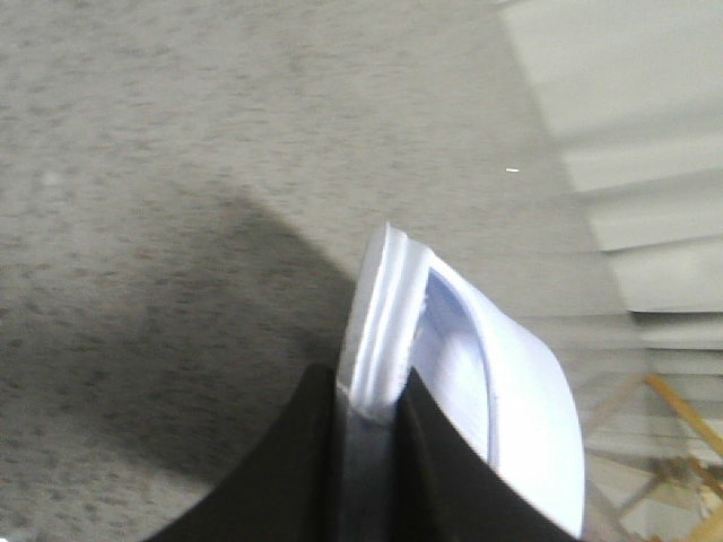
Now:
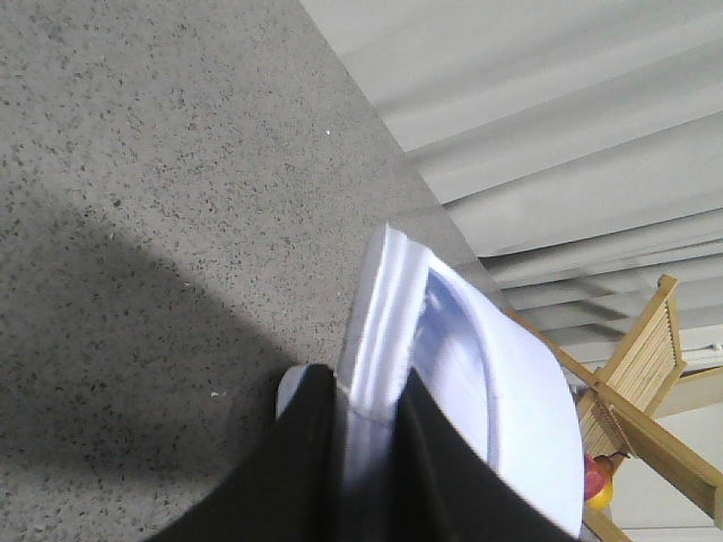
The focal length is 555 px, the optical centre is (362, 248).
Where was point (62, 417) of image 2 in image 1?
hidden
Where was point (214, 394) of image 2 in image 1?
hidden
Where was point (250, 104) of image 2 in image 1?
[450, 137]
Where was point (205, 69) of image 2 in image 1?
[417, 99]
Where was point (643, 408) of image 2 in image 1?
out of view
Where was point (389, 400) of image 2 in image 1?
moved
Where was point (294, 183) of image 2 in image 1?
[478, 226]
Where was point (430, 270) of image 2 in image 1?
moved
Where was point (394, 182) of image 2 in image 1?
[565, 225]
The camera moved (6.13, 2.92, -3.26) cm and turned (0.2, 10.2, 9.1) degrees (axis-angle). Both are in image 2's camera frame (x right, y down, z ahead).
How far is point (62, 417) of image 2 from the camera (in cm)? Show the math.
Match in image 1: hidden, so can't triangulate
Depth by eye ≈ 22.8 cm
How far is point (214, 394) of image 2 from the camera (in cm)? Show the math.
Match in image 1: hidden, so can't triangulate
Depth by eye ≈ 30.6 cm
